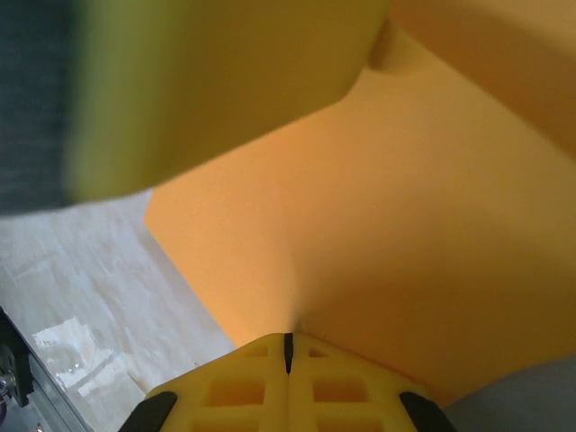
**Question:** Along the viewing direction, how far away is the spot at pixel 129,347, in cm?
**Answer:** 16.1 cm

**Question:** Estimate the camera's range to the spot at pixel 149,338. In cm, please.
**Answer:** 14.6 cm

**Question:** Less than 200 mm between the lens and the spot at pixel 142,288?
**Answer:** Yes

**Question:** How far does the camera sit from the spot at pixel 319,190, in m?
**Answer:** 0.078 m

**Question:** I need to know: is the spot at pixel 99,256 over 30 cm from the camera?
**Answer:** No

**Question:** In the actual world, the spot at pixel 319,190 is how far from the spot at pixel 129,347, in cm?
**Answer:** 13.3 cm

